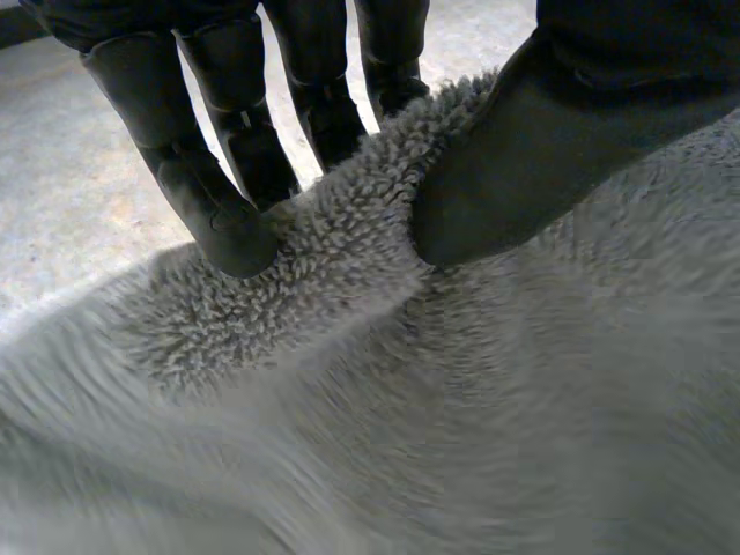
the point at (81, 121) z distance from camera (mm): 895
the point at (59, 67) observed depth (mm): 1000
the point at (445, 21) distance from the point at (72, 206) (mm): 829
